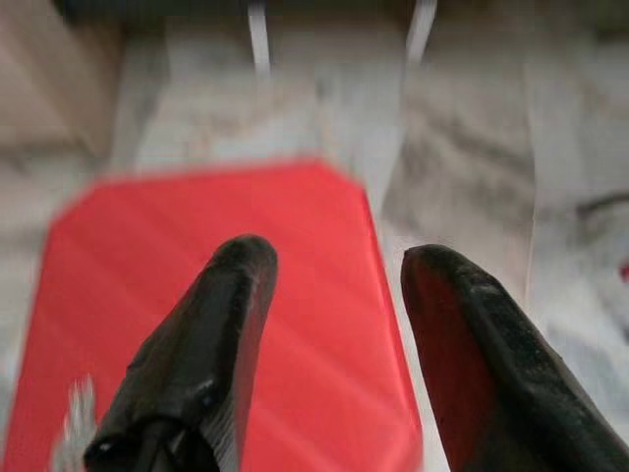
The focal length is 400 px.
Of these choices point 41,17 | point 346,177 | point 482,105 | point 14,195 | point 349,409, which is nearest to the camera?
point 349,409

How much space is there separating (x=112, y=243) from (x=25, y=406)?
12.0 cm

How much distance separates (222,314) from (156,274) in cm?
25.4

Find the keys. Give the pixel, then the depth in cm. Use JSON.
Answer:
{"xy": [75, 426], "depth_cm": 23.9}

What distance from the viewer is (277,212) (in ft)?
1.05

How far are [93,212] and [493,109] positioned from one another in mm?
929

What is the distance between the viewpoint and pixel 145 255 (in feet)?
0.99

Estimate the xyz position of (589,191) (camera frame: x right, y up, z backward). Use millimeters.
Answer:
(610, 91, -856)

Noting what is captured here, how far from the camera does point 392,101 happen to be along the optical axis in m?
0.96

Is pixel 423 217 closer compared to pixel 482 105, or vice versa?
pixel 423 217

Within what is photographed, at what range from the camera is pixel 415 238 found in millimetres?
798

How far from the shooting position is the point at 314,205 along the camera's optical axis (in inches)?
12.79

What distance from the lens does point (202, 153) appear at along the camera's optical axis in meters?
0.88

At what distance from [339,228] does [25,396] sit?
9.45 inches

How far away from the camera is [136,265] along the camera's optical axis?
298 mm

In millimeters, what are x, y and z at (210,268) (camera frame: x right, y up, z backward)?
(-19, -7, -74)

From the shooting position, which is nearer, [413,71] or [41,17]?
[41,17]

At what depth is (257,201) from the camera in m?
0.33
